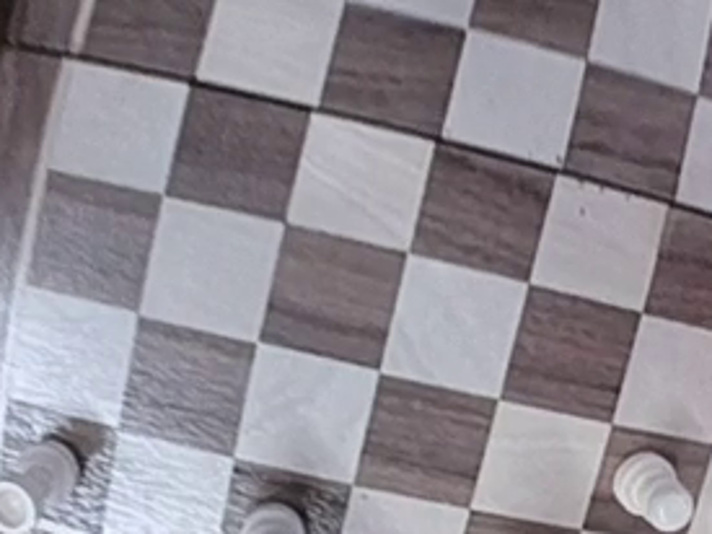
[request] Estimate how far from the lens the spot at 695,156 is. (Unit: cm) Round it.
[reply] 21 cm.
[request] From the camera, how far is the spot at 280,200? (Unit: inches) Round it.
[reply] 8 in.
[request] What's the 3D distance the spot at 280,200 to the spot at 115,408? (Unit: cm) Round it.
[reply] 7 cm.
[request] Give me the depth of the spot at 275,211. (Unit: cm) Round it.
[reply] 21 cm.
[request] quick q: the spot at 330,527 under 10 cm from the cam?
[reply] No.
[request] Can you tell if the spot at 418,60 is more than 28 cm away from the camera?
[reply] No.
